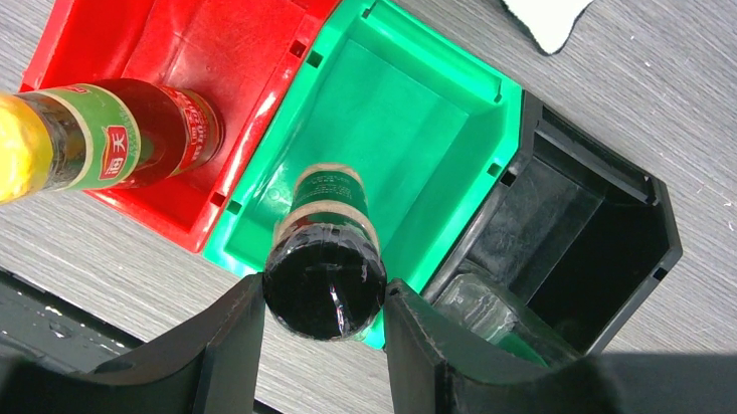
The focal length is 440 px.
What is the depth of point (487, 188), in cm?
23.8
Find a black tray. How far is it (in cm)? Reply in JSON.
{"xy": [571, 235], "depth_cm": 32.6}
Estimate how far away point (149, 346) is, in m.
0.087
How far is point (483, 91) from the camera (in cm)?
25.8
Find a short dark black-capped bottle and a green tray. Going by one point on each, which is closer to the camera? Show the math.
Short dark black-capped bottle: at (325, 272), depth ≈ 13.6 cm
Green tray: at (399, 110), depth ≈ 30.1 cm
Comparison: 13.6 < 30.1
Closer to the camera: short dark black-capped bottle
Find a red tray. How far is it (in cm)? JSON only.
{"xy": [215, 41], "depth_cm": 28.8}
